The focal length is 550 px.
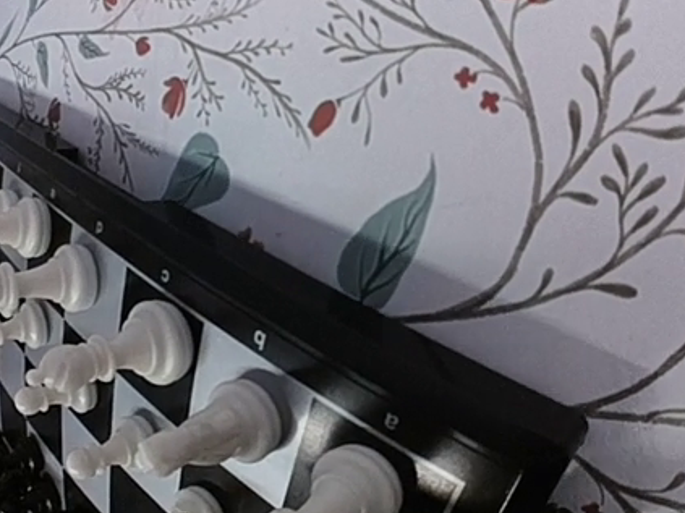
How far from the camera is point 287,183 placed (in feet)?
0.40

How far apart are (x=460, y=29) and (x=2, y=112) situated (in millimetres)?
199

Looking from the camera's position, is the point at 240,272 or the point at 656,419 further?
the point at 240,272

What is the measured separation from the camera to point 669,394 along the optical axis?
80 mm

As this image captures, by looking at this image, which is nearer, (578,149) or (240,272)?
(578,149)

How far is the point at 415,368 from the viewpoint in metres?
0.09

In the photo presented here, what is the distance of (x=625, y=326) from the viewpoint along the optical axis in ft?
0.27

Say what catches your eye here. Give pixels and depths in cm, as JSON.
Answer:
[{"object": "board", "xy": [515, 468], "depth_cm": 7.9}]

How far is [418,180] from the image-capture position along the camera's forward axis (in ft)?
0.34

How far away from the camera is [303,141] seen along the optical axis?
118 millimetres

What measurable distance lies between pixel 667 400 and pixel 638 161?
1.59 inches

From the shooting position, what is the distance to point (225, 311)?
0.11 metres

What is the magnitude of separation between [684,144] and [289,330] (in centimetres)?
7.6

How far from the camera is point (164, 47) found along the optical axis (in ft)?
0.47

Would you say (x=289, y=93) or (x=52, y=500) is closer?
(x=289, y=93)

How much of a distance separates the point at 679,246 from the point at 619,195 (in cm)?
1.3

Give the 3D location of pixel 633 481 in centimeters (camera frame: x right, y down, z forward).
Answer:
(5.2, 4.0, 8.3)

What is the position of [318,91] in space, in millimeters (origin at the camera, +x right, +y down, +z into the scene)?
(-5, -35, 115)
